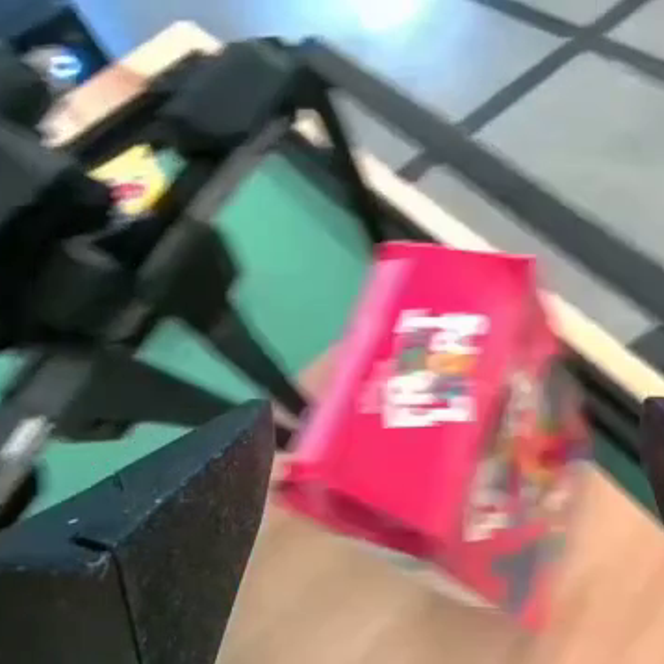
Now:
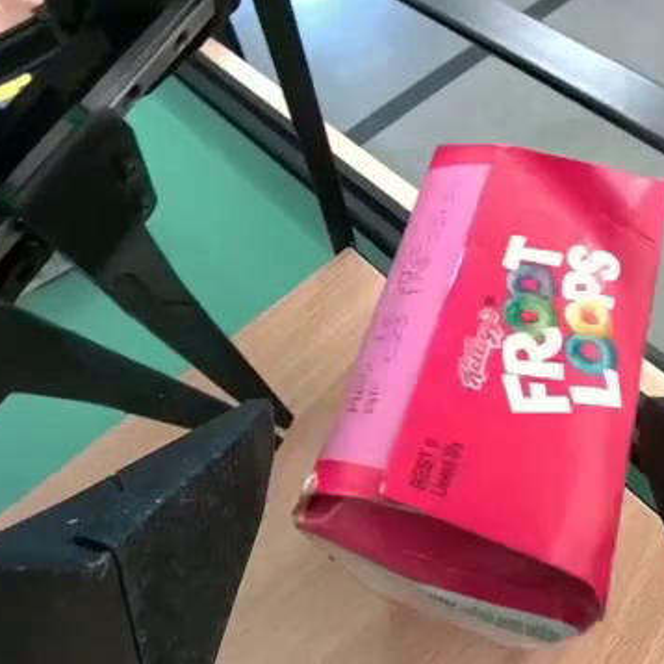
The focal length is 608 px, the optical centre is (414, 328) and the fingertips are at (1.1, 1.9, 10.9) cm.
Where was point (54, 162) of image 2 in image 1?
[175, 257]
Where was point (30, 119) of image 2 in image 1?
[156, 227]
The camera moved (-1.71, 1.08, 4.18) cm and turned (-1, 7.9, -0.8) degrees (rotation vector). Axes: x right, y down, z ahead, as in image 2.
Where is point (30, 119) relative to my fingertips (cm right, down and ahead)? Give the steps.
Same point in image 1: (156, 227)
Lens distortion: small
With the camera's turn undone = (156, 227) rotated by (1, -7.9, 0.8) degrees = (51, 204)
Shift in y = 204 - 119 = 85 px
Pixels from centre = 204 - 328 = -124 px
Depth = (focal length * move down - pixels from centre * move ahead) / shift = (608 * 1.08 - (-124) * 4.18) / 85 = (656.64 - (-518.32)) / 85 = 1174.96 / 85 = 13.8 cm
Right of the camera = (x - centre x) * depth / focal length = (30 - 414) * 13.8 / 608 = -8.7 cm
Down from the camera = (y - centre y) * depth / focal length = (119 - 328) * 13.8 / 608 = -4.7 cm
Offset = (right, down, depth) - fingertips = (-8.7, -4.7, 13.8) - (1.1, 1.9, 10.9) = (-9.8, -6.6, 2.9) cm
Between the fingers? no
